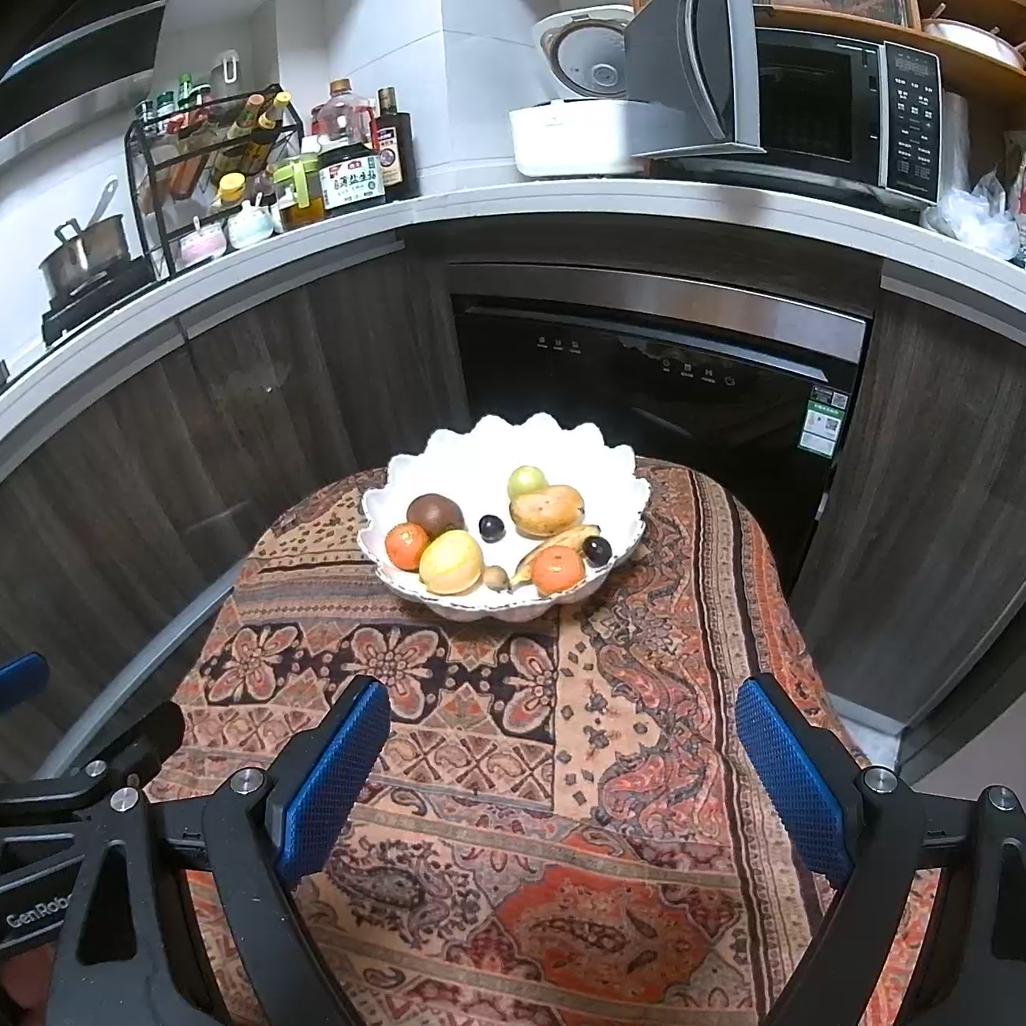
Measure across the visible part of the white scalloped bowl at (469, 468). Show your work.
Physical span ≈ 27.4 cm
Edges: (365, 518), (642, 518)
Span in pixels = 642 - 365 = 277 px
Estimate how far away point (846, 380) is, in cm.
44.3
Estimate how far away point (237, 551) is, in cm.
57.9
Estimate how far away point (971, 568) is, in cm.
46.2
